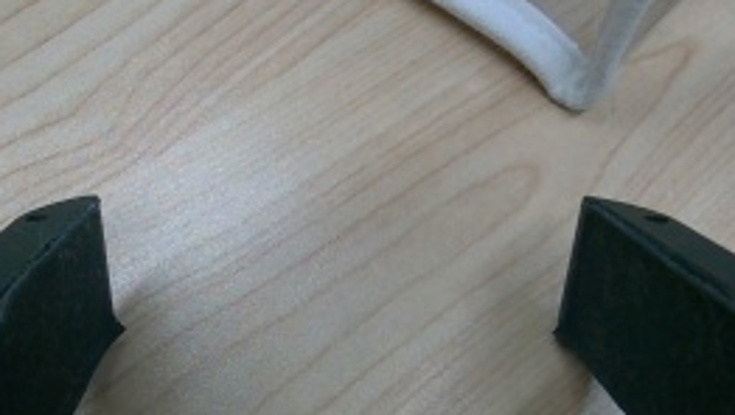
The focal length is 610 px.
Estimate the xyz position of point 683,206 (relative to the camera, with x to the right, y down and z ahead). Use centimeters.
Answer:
(6.2, 0.0, 12.8)

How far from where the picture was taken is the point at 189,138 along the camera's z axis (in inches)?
4.85

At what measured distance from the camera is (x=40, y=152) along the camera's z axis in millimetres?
118

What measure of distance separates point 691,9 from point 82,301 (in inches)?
5.84

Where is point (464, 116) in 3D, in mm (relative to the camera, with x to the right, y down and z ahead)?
(20, -19, 133)

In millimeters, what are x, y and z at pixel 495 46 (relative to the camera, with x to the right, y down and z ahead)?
(28, -36, 143)

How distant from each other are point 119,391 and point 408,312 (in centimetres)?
5.3

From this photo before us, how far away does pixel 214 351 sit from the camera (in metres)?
0.103

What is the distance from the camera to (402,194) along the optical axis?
12.2 cm

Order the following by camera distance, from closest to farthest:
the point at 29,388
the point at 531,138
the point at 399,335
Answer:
the point at 29,388 < the point at 399,335 < the point at 531,138

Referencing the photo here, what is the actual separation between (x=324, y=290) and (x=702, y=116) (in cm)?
9.1

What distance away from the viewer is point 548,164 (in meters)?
0.130

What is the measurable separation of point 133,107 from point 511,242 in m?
0.082

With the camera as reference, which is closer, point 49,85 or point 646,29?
point 49,85

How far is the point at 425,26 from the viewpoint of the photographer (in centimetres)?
14.4

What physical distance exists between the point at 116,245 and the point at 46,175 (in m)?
0.022

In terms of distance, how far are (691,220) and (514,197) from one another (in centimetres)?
3.5

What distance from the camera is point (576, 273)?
0.100m

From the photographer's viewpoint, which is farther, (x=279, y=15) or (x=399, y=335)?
(x=279, y=15)

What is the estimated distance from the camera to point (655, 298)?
0.083 metres

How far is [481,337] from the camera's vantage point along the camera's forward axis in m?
0.110

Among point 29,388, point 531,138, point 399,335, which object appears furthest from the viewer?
point 531,138
